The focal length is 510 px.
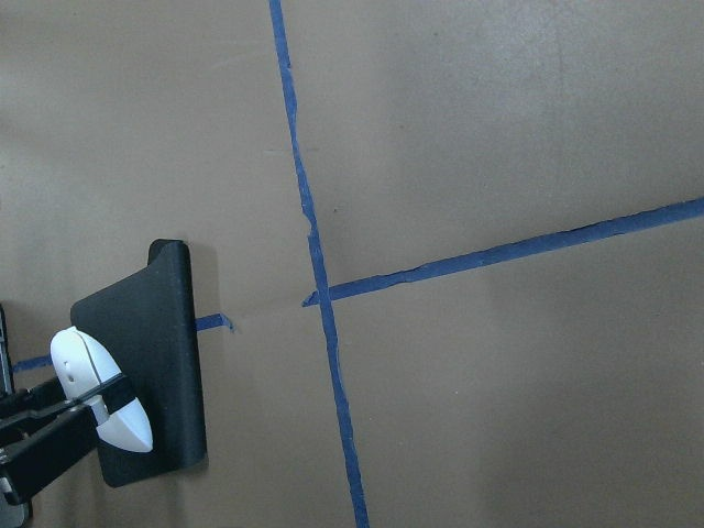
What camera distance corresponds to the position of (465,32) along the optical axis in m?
0.338

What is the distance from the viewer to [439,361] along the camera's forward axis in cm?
33.0

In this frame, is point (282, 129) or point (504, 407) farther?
point (282, 129)

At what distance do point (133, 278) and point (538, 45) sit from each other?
1.164 feet

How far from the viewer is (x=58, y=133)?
0.488m

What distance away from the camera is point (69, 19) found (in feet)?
1.618

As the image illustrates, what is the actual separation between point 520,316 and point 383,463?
0.134 metres

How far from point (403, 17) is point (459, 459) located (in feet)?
0.985

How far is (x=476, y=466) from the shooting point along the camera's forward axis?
31.7 cm

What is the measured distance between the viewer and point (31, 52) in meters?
0.513

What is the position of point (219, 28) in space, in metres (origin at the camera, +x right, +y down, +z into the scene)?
(-0.110, -0.193, 0.419)

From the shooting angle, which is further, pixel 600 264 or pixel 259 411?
pixel 259 411

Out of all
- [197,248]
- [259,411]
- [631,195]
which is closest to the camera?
[631,195]

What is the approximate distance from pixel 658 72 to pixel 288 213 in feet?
0.829

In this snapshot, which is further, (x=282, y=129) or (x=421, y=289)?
(x=282, y=129)

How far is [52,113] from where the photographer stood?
0.493 meters

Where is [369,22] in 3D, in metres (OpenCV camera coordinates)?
(0.011, -0.173, 0.366)

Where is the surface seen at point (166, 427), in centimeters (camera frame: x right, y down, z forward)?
(-14.7, 13.0, 40.0)

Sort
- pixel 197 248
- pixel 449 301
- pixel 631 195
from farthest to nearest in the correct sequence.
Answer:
1. pixel 197 248
2. pixel 449 301
3. pixel 631 195

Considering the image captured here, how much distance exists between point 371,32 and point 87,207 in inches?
11.75

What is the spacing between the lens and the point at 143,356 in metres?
0.415

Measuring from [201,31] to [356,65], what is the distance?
15.1 cm

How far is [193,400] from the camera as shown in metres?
0.393
